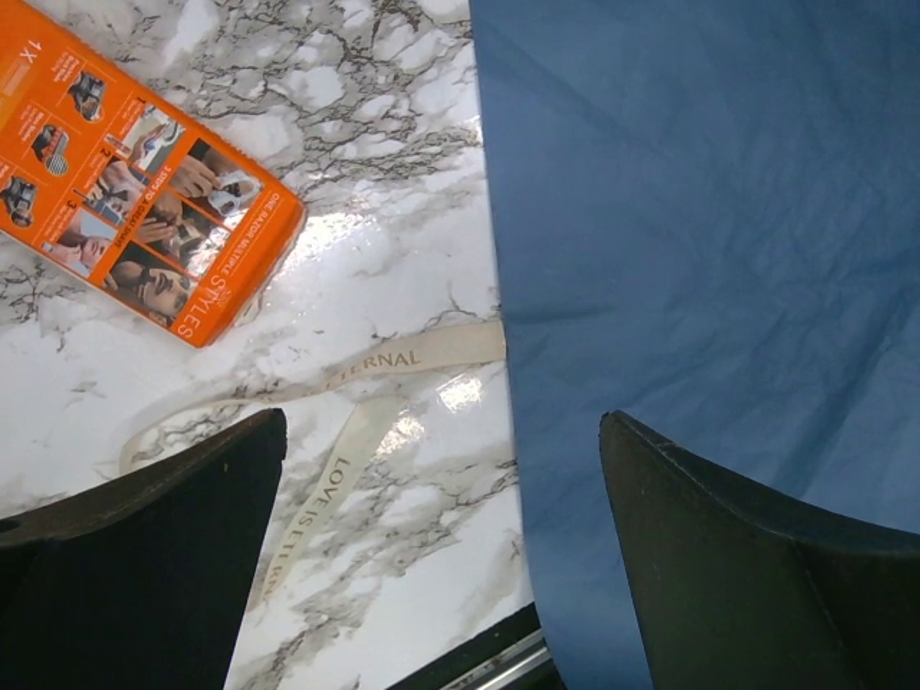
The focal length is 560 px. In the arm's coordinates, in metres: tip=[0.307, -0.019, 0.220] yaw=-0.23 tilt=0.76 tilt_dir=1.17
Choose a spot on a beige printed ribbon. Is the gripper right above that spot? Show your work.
Beige printed ribbon: pixel (475, 344)
Where the gripper would land: (403, 342)
Error right in the picture ≈ 0.045 m
Error up in the picture ≈ -0.002 m
Picture right, in the arm's axes = (cos(yaw), sin(yaw)) = (cos(-0.23), sin(-0.23)) = (0.974, -0.228)
Picture up, in the arm's axes = (-sin(yaw), cos(yaw)) = (0.228, 0.974)
Move = error right * picture right + error up * picture up = 0.045 * (0.974, -0.228) + (-0.002) * (0.228, 0.974) = (0.043, -0.012) m
New position = tip + move = (0.307, -0.019) + (0.043, -0.012) = (0.350, -0.031) m
Length of the move = sqrt(0.043^2 + (-0.012)^2) = 0.045 m
Lined up (within 0.02 m)? 0.045 >= 0.02, so no
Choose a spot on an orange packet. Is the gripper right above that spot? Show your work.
Orange packet: pixel (120, 187)
Where the gripper would land: (403, 342)
Error right in the picture ≈ -0.144 m
Error up in the picture ≈ 0.086 m
Picture right, in the arm's axes = (cos(yaw), sin(yaw)) = (cos(-0.23), sin(-0.23)) = (0.974, -0.228)
Picture up, in the arm's axes = (-sin(yaw), cos(yaw)) = (0.228, 0.974)
Move = error right * picture right + error up * picture up = -0.144 * (0.974, -0.228) + 0.086 * (0.228, 0.974) = (-0.121, 0.117) m
New position = tip + move = (0.307, -0.019) + (-0.121, 0.117) = (0.186, 0.098) m
Length of the move = sqrt((-0.121)^2 + 0.117^2) = 0.168 m
Lined up (within 0.02 m)? 0.168 >= 0.02, so no
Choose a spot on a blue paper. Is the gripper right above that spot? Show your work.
Blue paper: pixel (705, 164)
Where the gripper would land: (403, 342)
Error right in the picture ≈ 0.196 m
Error up in the picture ≈ 0.111 m
Picture right, in the arm's axes = (cos(yaw), sin(yaw)) = (cos(-0.23), sin(-0.23)) = (0.974, -0.228)
Picture up, in the arm's axes = (-sin(yaw), cos(yaw)) = (0.228, 0.974)
Move = error right * picture right + error up * picture up = 0.196 * (0.974, -0.228) + 0.111 * (0.228, 0.974) = (0.216, 0.063) m
New position = tip + move = (0.307, -0.019) + (0.216, 0.063) = (0.523, 0.044) m
Length of the move = sqrt(0.216^2 + 0.063^2) = 0.225 m
Lined up (within 0.02 m)? 0.225 >= 0.02, so no
